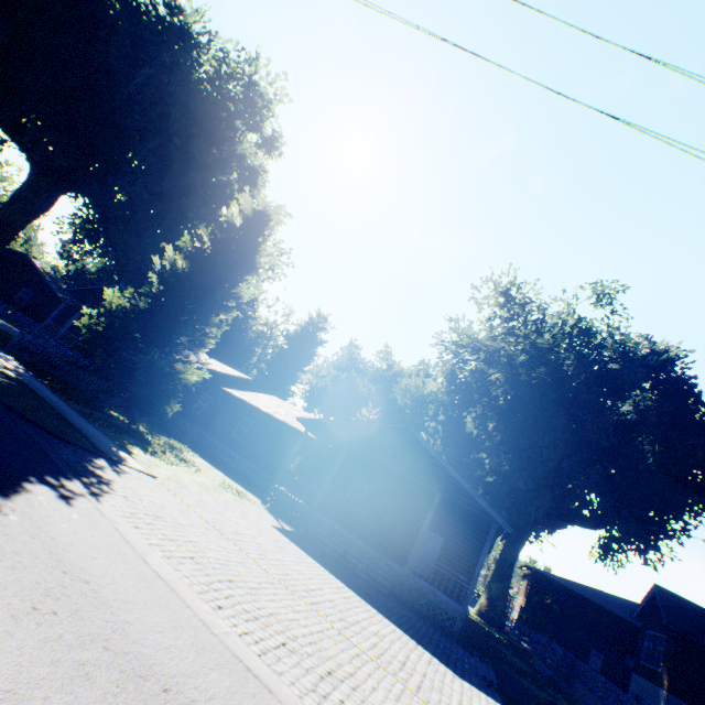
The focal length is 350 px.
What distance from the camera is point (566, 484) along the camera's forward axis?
29.3m

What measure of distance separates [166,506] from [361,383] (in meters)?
58.7

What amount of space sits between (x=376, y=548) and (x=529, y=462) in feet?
56.1

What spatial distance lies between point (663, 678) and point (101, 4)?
58.1m

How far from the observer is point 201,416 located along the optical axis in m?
28.3

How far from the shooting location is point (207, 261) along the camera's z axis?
16.8m

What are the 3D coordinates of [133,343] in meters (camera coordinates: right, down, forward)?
(-10.05, -0.43, 16.20)

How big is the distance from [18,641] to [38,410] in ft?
27.7

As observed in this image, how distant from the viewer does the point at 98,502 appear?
6.01 metres

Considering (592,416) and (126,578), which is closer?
(126,578)

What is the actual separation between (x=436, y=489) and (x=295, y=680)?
12579mm

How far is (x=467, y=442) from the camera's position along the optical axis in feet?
94.5

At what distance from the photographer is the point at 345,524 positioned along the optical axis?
20891 mm

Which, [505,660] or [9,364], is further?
[505,660]

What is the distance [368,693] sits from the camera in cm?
508

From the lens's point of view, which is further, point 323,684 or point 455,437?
point 455,437

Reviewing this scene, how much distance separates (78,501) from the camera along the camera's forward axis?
18.4ft

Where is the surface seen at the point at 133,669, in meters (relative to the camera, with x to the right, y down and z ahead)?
(-1.93, 2.79, 3.11)

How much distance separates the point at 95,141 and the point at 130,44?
833 centimetres

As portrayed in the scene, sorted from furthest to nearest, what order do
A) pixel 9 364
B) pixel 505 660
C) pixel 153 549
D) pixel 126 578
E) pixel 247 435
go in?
pixel 247 435 > pixel 505 660 > pixel 9 364 > pixel 153 549 > pixel 126 578

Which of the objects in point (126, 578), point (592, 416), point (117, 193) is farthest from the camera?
point (117, 193)

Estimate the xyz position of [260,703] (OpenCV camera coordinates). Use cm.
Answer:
(-95, 362, 363)

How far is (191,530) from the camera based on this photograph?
730 centimetres
